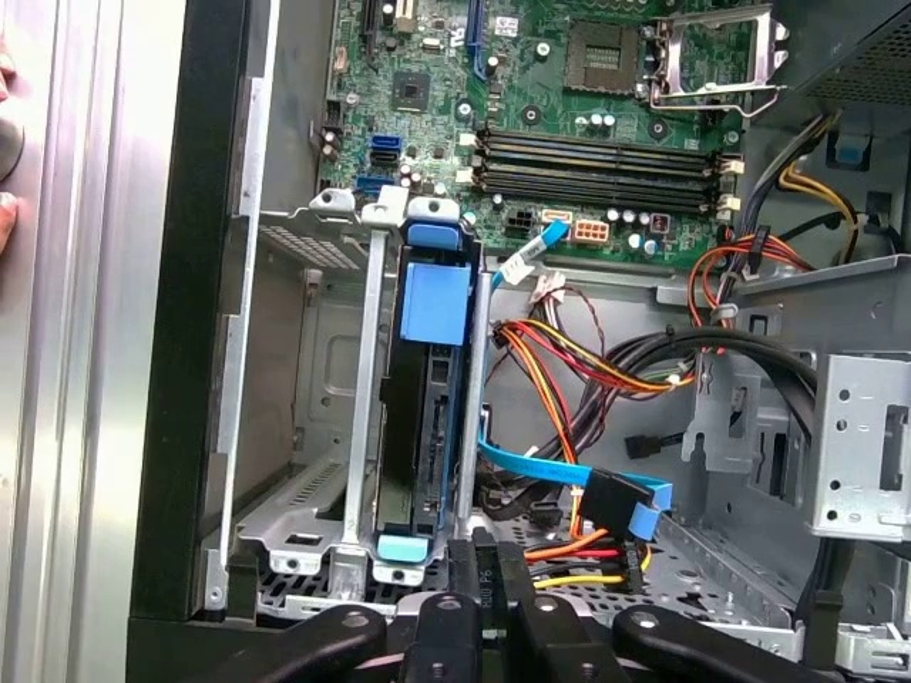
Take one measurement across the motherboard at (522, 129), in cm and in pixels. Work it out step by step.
Physical size ≈ 24.2 cm
Endpoints: (324, 125), (741, 134)
Size in pixels = √((741 - 324)² + (134 - 125)²) = 417 px
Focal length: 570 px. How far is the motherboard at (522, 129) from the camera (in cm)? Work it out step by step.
Distance = focal length × physical size / size in pixels = 570 × 24.2 / 417 = 33.1 cm
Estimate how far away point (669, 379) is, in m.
0.284
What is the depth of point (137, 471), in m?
0.350
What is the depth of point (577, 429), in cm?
27.3
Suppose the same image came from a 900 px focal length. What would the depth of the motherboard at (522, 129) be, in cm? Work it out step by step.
Distance = focal length × physical size / size in pixels = 900 × 24.2 / 417 = 52.2 cm
